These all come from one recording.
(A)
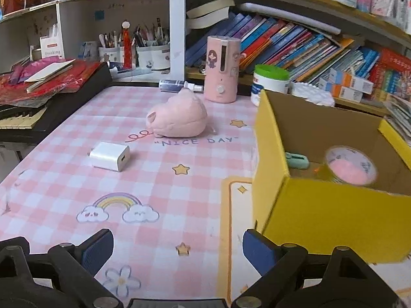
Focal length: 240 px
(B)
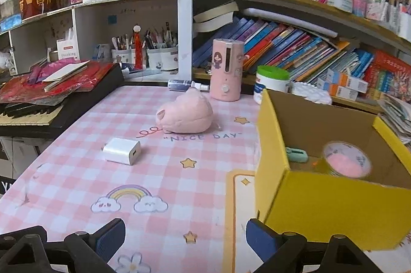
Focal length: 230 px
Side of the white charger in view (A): left.
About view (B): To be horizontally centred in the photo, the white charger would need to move right.
